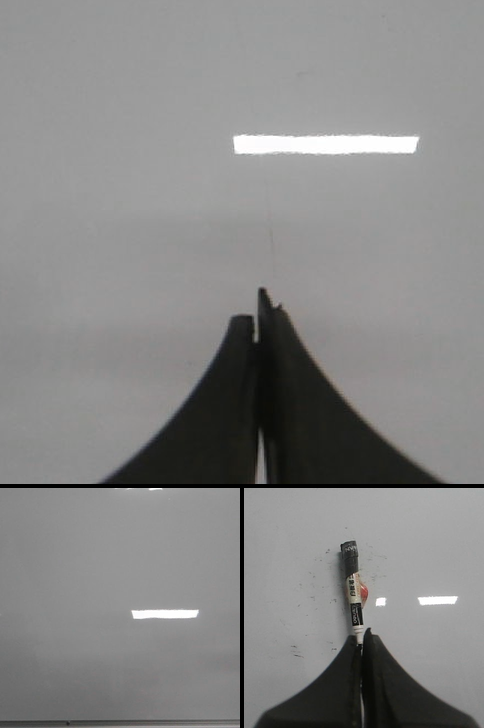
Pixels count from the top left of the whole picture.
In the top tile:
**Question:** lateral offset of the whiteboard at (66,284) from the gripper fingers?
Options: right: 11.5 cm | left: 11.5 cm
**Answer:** left: 11.5 cm

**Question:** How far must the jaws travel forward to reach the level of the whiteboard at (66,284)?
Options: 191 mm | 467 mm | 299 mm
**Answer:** 191 mm

